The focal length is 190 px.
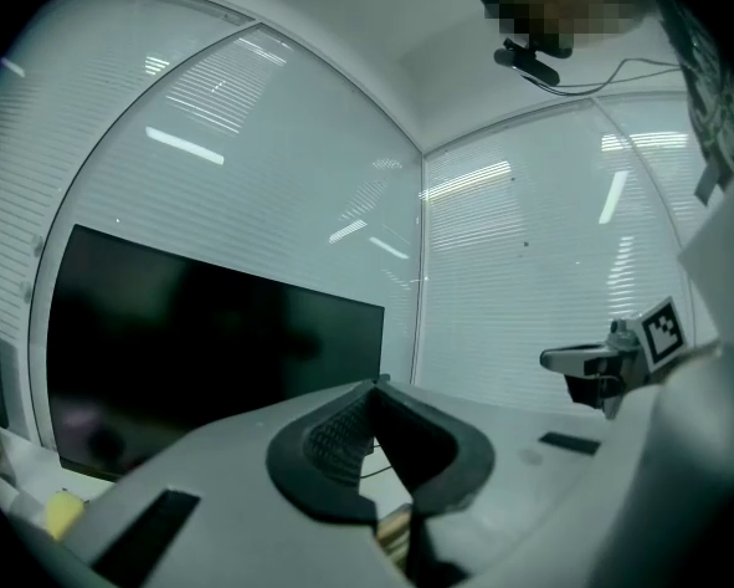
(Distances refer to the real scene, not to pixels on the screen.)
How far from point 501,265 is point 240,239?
0.916m

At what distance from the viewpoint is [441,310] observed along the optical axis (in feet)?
2.767

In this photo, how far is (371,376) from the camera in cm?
41.3

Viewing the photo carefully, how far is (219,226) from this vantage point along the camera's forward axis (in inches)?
14.11

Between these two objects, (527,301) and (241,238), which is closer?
(241,238)

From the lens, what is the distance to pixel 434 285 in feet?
2.951

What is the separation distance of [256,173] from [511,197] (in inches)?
39.72

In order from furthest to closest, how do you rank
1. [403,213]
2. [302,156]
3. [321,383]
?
[403,213], [302,156], [321,383]

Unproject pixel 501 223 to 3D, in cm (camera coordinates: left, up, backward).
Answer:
(-60.1, 31.6, -70.3)

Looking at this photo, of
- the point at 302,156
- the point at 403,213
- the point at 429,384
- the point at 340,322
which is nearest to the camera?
the point at 340,322

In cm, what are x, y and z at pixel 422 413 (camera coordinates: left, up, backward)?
(-2.2, -4.8, -6.7)

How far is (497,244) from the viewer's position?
27.79 inches

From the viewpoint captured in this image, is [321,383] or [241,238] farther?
[241,238]

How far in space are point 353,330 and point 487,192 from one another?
933 mm

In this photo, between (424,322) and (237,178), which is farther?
(424,322)

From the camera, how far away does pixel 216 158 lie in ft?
1.105

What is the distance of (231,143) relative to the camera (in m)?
0.359

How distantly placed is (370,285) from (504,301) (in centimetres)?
54.0

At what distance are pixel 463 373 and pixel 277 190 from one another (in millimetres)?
939

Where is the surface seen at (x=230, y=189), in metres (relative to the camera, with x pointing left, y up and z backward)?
(0.343, 0.260, -0.371)

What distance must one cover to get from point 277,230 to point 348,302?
11.15 inches

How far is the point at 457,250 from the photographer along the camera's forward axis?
0.841 metres

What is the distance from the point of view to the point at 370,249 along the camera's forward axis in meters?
0.703
